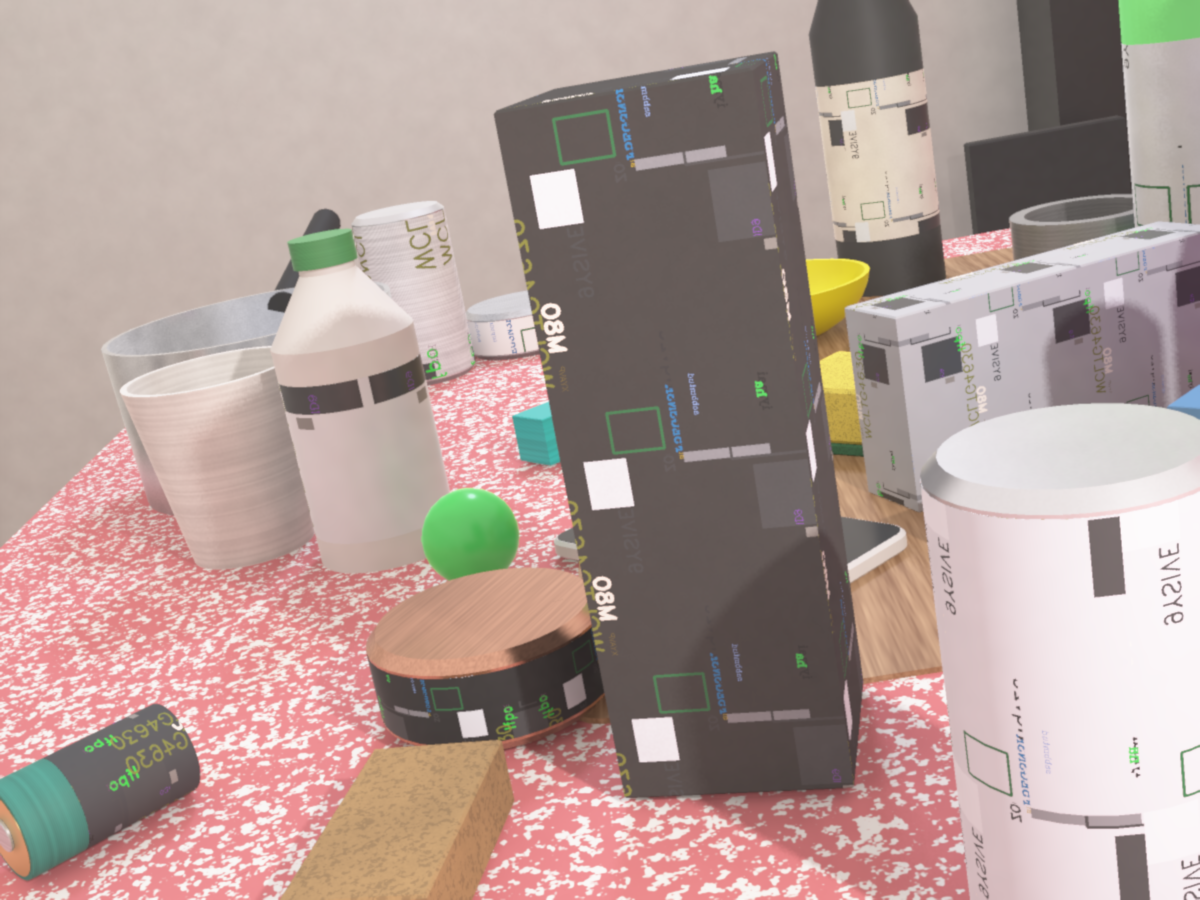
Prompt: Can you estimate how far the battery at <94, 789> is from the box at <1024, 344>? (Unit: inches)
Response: Somewhere around 16.2 in.

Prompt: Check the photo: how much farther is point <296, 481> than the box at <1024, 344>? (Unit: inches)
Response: 3.9 in more distance.

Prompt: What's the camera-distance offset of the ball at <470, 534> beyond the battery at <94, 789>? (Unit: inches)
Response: Around 6.2 in, I think.

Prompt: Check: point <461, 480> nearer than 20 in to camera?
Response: nope

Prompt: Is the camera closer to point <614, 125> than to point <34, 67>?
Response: yep

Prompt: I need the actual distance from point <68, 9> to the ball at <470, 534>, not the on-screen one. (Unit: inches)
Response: 112.4 in

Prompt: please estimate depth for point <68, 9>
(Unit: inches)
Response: Maybe 122.0 in.

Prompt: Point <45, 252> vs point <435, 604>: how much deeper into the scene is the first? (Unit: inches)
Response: About 105.6 in.

